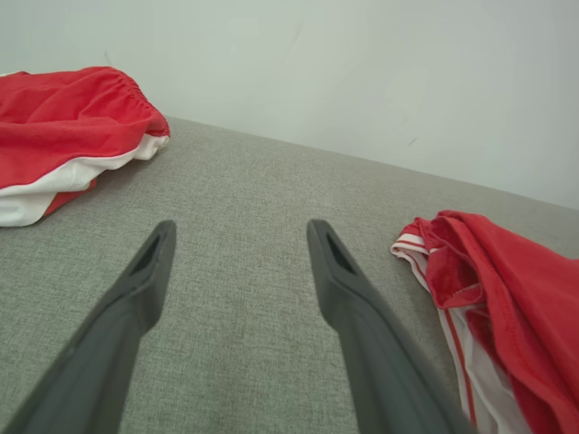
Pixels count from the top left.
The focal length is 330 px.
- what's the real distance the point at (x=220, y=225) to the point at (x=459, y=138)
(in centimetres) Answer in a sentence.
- It's about 55.4 cm.
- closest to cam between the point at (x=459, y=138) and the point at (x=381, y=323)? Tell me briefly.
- Going with the point at (x=381, y=323).
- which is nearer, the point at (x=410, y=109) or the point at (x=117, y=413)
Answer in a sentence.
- The point at (x=117, y=413) is closer to the camera.
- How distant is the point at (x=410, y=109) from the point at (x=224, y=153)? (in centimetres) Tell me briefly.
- Approximately 39.8 cm.
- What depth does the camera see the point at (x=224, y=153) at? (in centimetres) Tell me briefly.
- Around 34.4 cm.
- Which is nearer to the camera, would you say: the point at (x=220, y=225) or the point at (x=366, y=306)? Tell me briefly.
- The point at (x=366, y=306), by the look of it.
